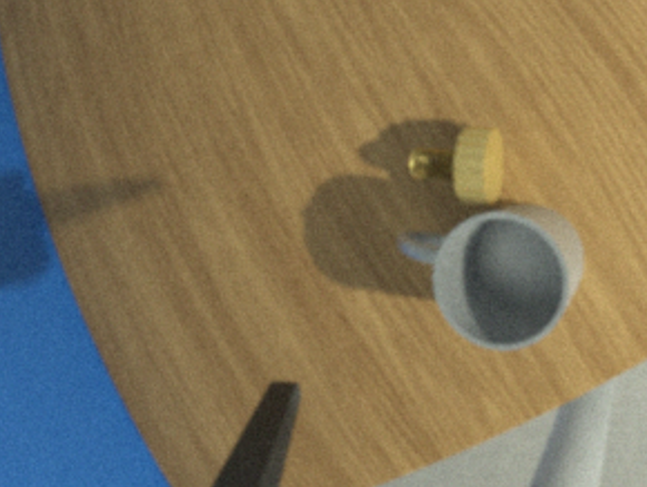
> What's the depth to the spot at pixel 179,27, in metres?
0.477
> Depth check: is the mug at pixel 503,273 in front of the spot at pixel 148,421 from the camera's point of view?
Yes
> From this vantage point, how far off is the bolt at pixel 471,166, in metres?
0.295
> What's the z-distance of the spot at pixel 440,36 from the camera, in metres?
0.342
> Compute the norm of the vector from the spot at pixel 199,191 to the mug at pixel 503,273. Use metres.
0.279
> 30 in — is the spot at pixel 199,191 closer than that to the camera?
Yes
